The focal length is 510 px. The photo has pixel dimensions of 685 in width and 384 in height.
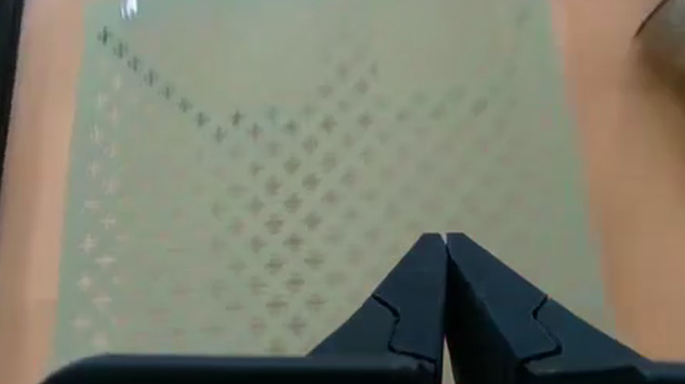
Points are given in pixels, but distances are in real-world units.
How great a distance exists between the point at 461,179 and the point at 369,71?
0.203ft

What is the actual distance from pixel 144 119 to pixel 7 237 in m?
0.23

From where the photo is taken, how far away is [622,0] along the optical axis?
1.131 feet

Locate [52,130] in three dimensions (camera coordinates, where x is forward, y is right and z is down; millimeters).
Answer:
(407, -218, -48)

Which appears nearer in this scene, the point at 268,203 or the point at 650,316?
the point at 268,203

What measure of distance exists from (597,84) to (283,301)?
0.866ft

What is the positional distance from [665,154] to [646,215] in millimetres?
44

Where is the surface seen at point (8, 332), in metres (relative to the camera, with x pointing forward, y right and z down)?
(0.374, -0.225, 0.095)

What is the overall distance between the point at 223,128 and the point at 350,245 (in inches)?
3.00

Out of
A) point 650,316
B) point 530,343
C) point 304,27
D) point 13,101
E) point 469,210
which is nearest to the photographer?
point 530,343

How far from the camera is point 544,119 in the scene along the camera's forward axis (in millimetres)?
200

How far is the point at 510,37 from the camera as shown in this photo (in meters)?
0.21

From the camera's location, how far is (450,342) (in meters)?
0.09

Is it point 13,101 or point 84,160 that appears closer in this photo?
point 84,160

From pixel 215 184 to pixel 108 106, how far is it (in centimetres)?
6.5

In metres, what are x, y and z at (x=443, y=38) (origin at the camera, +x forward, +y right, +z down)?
(0.217, 0.044, -0.067)

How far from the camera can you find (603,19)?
0.34 metres

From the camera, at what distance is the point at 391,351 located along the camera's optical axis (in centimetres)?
5.9

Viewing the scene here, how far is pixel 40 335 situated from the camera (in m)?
0.37

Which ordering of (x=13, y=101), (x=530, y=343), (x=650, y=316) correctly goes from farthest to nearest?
(x=13, y=101) > (x=650, y=316) > (x=530, y=343)

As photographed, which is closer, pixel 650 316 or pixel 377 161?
pixel 377 161

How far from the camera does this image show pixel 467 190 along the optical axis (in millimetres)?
200

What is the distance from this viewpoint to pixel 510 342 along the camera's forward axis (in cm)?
6.1
